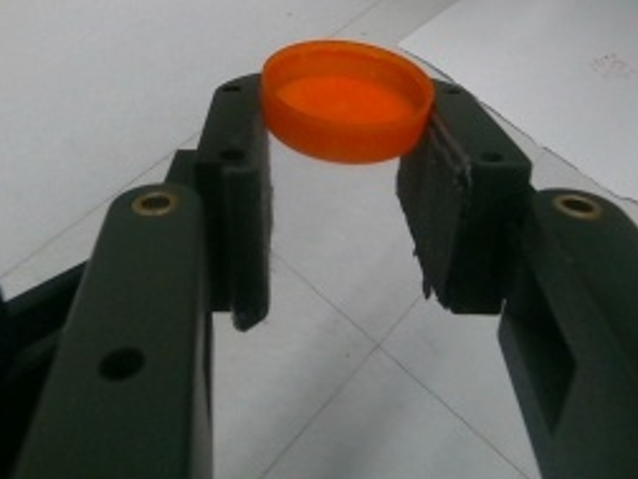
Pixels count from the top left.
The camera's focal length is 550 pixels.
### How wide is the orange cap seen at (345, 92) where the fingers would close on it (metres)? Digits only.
0.032

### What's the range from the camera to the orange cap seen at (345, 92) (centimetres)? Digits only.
10.9

